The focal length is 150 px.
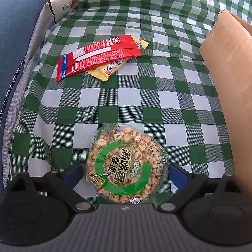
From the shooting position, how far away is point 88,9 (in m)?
0.309

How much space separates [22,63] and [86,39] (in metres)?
0.134

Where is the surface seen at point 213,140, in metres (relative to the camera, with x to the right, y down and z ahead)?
(0.134, 0.022, 0.191)

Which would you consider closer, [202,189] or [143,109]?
[202,189]

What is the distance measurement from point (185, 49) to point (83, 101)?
240mm

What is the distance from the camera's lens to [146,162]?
0.436ft

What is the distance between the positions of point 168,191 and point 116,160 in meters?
0.082

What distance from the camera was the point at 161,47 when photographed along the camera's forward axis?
0.850 ft

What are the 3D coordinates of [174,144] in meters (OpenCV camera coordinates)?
(0.064, 0.025, 0.183)

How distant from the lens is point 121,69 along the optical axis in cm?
22.4

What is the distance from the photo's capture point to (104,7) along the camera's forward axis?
0.321 meters

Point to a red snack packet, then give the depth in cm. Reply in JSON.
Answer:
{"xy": [97, 56], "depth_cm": 20.2}

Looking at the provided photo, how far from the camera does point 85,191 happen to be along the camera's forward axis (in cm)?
14.8

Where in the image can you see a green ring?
[127, 165]

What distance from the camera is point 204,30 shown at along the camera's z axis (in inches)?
12.38

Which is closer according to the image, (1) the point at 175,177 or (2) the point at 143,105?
(1) the point at 175,177

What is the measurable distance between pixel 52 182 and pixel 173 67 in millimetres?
255

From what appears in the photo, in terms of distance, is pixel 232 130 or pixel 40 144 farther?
pixel 232 130

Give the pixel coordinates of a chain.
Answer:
(2,110)

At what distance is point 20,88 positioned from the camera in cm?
17.2

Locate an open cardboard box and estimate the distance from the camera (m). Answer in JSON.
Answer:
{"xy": [246, 100], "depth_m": 0.153}
